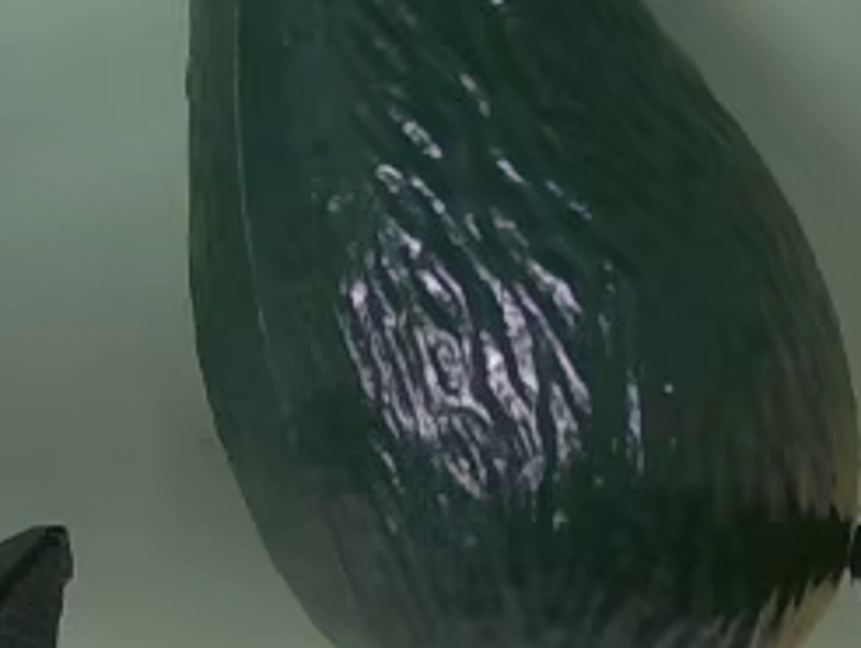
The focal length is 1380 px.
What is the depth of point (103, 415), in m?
0.15
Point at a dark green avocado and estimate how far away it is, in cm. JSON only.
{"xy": [509, 285], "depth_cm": 10.7}
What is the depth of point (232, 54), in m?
0.11
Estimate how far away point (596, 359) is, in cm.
10.7
